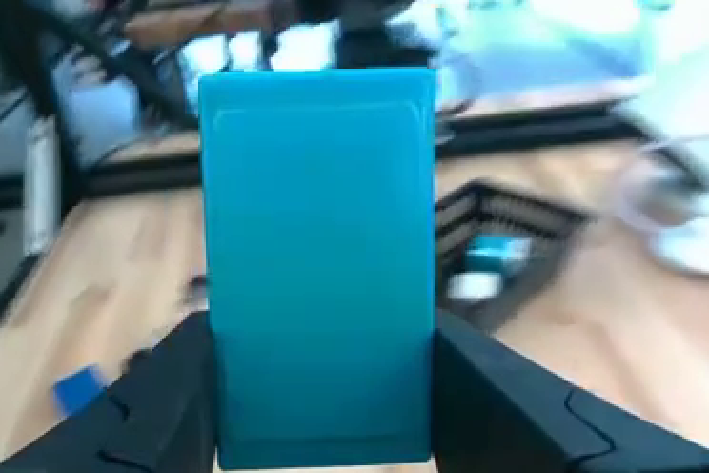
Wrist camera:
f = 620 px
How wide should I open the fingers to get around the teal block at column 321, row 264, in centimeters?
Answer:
Somewhere near 3.5 centimeters.
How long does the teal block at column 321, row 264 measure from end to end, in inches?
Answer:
Estimated 2.5 inches.
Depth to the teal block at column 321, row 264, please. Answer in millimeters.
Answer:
Maybe 97 millimeters.
